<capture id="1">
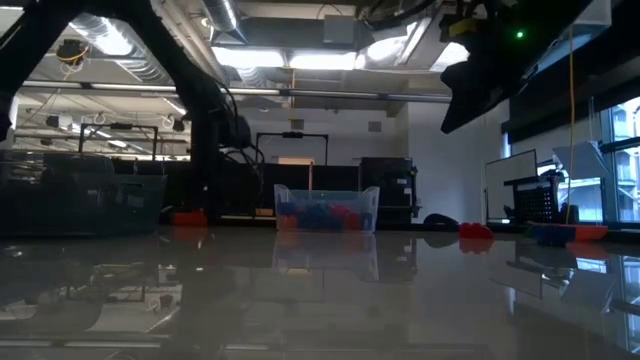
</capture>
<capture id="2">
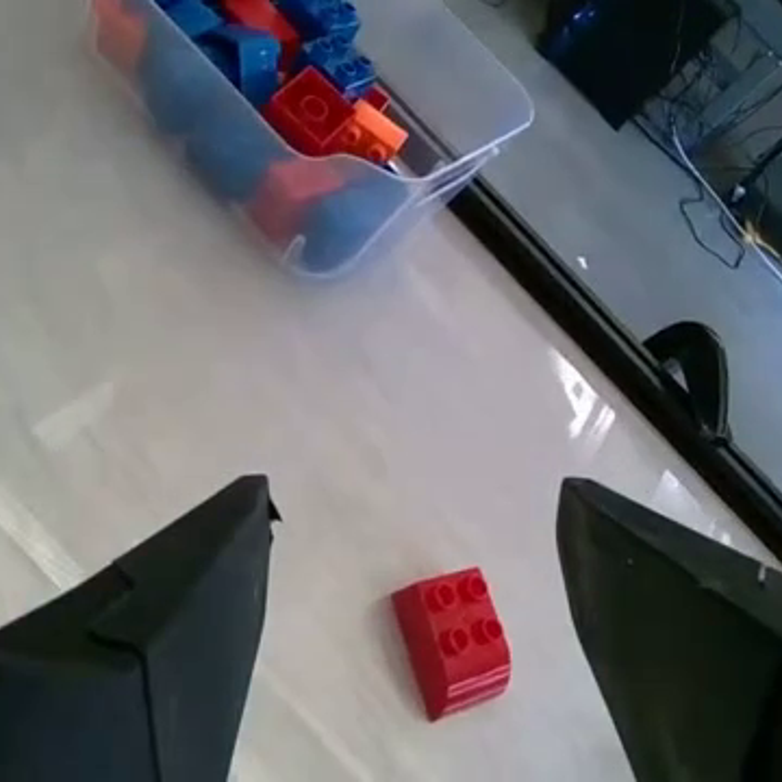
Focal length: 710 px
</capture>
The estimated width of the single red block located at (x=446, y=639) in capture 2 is 4 centimetres.
